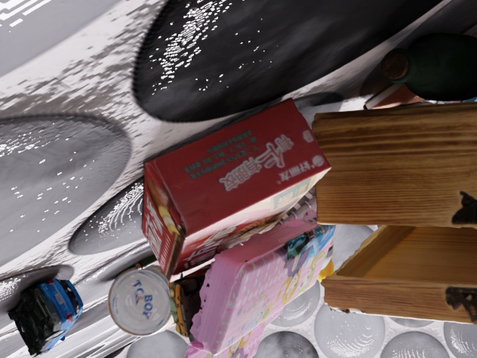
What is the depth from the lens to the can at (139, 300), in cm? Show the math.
Edge pixels: (139, 267), (139, 336)
Physical size across the view ≈ 8.4 cm
Size in pixels = 336 − 267 = 69 px
Focal length ≈ 690 px
Depth = focal length × physical size / size in pixels = 690 × 8.4 / 69 = 84.0 cm
